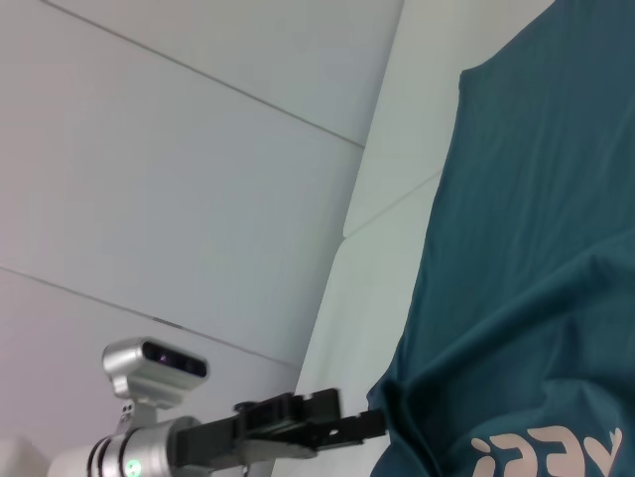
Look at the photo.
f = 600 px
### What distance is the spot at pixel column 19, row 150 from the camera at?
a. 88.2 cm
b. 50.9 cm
a

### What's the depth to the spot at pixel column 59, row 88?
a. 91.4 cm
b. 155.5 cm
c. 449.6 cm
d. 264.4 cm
a

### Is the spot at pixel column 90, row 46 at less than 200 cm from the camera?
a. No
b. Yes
b

